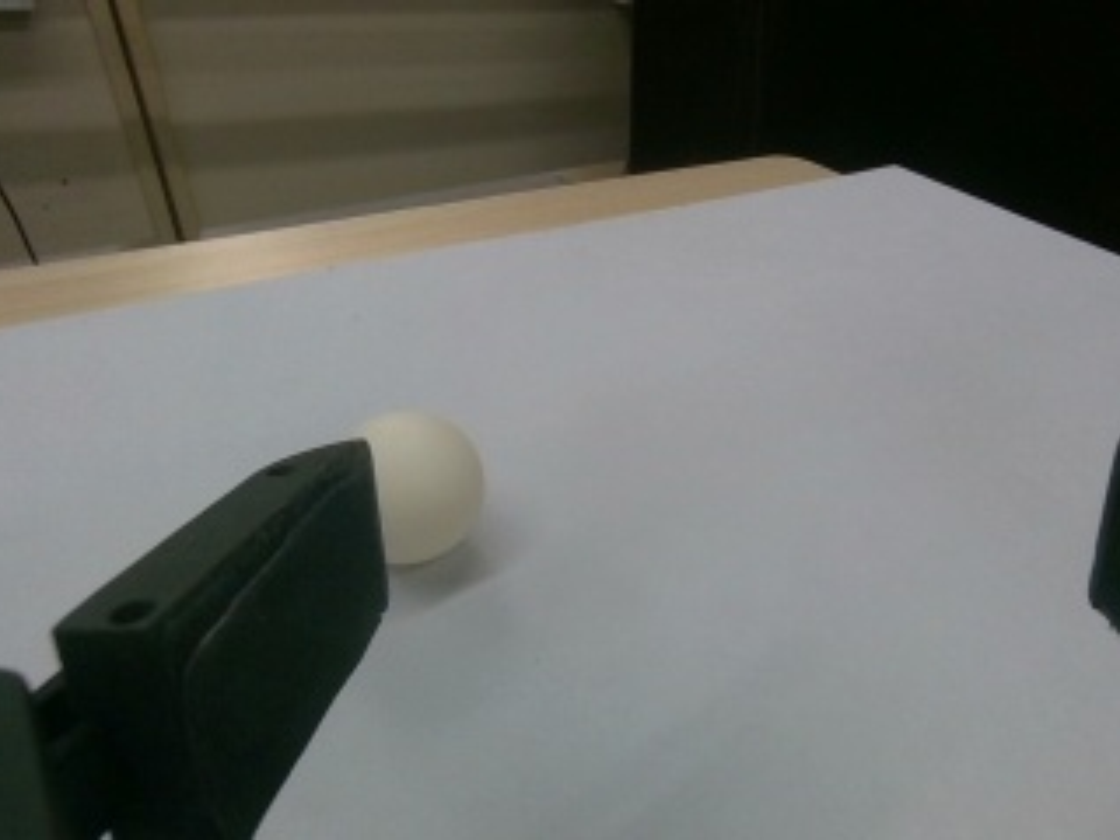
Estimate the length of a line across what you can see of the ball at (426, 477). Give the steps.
Physical span: about 3.7 cm
Edge pixels: (414, 412), (441, 553)
Span in the image = sqrt((441 - 414)^2 + (553 - 412)^2) = 144 px
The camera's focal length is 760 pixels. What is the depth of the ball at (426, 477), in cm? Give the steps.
Depth = focal length * physical span / span in the image = 760 * 3.7 / 144 = 19.5 cm
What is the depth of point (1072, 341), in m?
0.35
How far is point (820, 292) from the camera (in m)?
0.37
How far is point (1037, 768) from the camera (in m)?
0.17
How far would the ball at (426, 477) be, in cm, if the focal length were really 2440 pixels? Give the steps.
Depth = focal length * physical span / span in the image = 2440 * 3.7 / 144 = 62.7 cm
